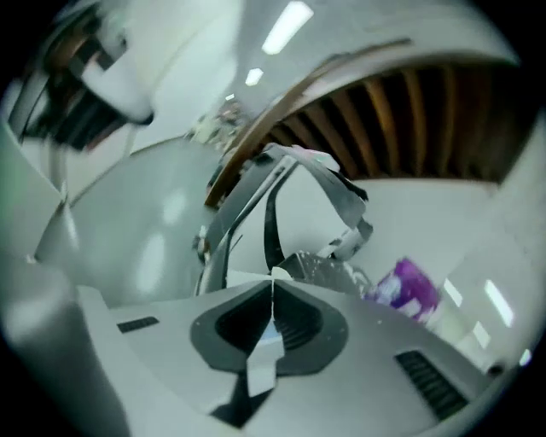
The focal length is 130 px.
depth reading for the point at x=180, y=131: 102.0 inches.
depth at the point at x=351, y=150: 50.4 inches.
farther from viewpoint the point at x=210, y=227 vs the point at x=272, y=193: The point at x=210, y=227.
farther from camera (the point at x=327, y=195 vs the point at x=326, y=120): The point at x=326, y=120.
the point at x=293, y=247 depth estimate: 19.7 inches.
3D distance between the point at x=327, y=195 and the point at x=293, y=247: 9.3 inches.
